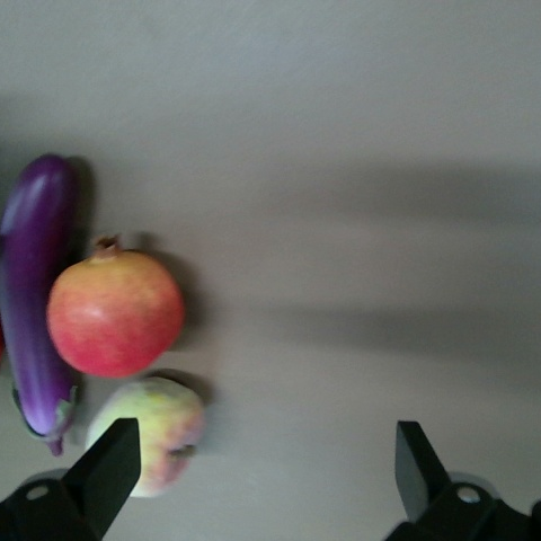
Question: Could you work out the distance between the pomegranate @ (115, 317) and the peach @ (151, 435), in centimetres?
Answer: 9.3

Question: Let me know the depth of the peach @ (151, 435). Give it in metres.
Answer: 0.283

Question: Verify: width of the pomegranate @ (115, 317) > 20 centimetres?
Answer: no

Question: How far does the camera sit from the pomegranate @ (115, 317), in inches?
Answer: 9.4

